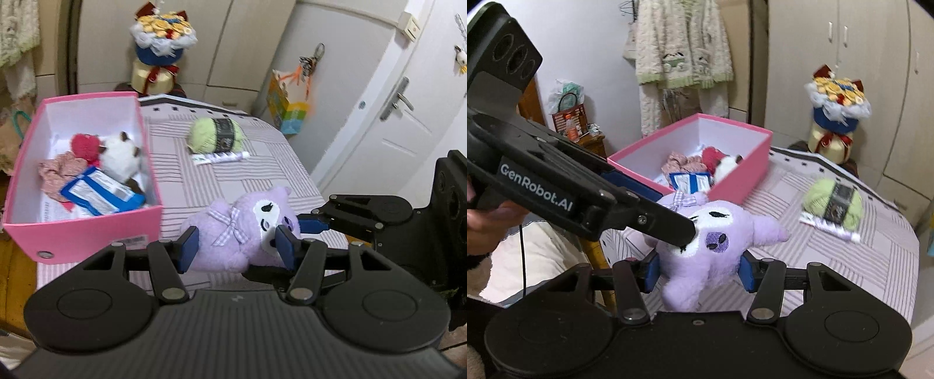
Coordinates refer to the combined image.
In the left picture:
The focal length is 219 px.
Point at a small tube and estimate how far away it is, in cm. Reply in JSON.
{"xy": [219, 158], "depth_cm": 47.5}
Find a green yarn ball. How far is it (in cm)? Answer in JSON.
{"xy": [212, 135], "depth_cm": 44.5}
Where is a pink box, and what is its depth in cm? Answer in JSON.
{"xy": [87, 230], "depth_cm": 19.7}
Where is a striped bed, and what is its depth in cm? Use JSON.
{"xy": [233, 180], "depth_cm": 46.1}
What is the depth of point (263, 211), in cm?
17.7
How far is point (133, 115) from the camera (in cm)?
40.8
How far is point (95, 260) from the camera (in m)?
0.074
